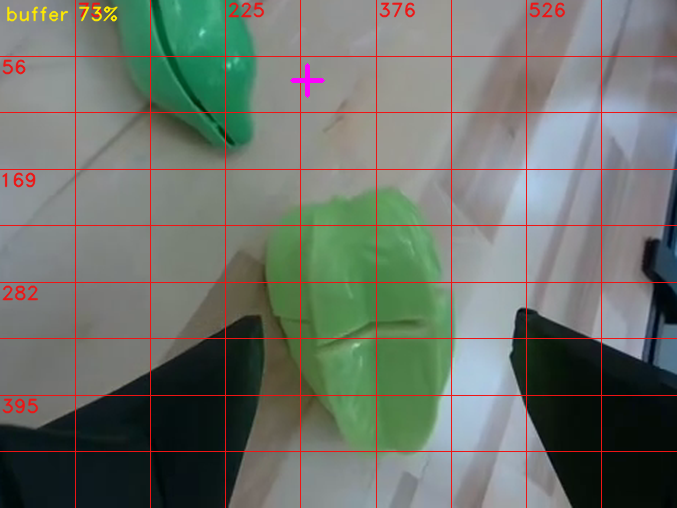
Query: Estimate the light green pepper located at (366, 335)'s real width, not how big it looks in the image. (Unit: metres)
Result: 0.046 m
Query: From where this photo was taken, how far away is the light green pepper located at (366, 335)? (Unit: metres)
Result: 0.114 m
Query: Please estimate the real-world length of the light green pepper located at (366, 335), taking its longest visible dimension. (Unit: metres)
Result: 0.073 m
